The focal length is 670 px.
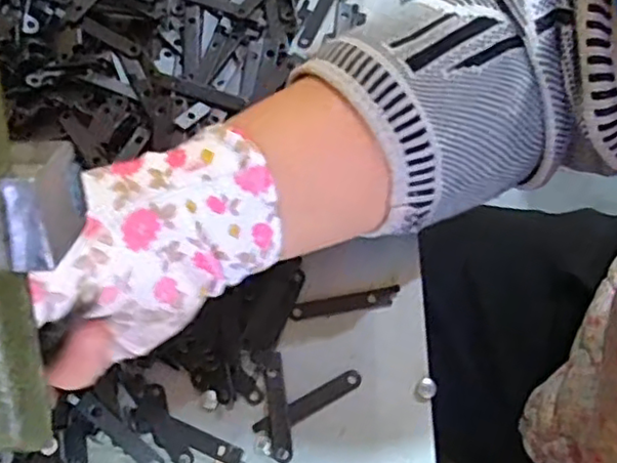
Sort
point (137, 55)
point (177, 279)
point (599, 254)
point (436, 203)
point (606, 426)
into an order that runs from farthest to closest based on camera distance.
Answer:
point (599, 254)
point (137, 55)
point (606, 426)
point (436, 203)
point (177, 279)

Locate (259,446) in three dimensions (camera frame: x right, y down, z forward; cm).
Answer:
(-2.2, 9.7, 30.1)

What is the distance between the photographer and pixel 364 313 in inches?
12.80

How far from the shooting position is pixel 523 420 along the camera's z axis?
1.476ft

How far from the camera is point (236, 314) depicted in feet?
1.047

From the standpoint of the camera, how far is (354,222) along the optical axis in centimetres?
29.3

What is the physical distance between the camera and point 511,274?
47.0cm

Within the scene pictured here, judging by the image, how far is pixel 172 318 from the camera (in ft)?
0.840

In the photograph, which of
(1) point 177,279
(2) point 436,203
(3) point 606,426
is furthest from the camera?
(3) point 606,426

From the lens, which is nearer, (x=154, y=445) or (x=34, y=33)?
(x=154, y=445)

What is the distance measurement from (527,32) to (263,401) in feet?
0.659

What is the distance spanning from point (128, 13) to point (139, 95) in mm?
58

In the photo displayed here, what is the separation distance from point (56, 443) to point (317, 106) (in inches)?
7.26

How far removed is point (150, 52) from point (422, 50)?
6.61 inches

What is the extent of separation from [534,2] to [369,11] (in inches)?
4.37

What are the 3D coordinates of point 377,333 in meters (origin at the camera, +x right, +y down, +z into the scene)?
(0.033, 0.049, 0.321)

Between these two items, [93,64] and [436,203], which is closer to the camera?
[436,203]

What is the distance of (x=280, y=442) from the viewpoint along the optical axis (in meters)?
0.301

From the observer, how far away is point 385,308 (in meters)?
0.325

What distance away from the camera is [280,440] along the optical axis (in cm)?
30.1

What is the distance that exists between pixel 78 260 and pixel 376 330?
15.4 centimetres

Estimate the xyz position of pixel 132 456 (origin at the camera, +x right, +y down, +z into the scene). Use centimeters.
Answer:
(-7.9, 10.2, 30.0)
